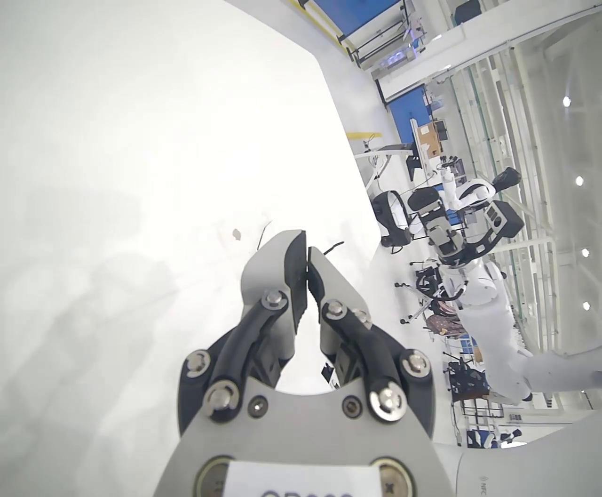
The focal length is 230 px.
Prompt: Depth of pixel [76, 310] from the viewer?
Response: 13.9 cm

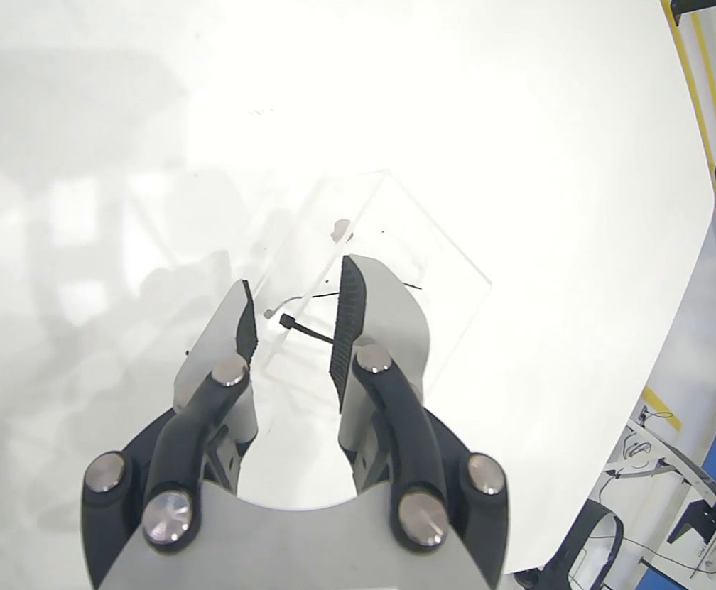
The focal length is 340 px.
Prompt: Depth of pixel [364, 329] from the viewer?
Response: 9.3 cm

